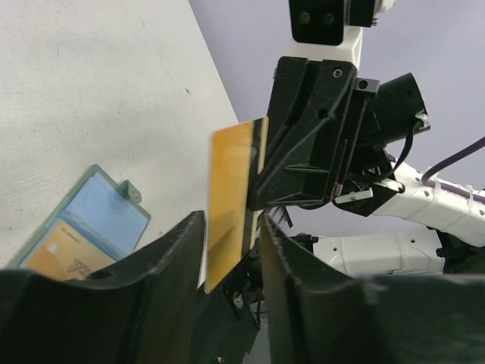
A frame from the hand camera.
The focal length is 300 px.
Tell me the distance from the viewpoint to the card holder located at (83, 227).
Looks like 32.2 centimeters.
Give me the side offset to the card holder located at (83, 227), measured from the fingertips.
From here, 16.7 centimeters left.
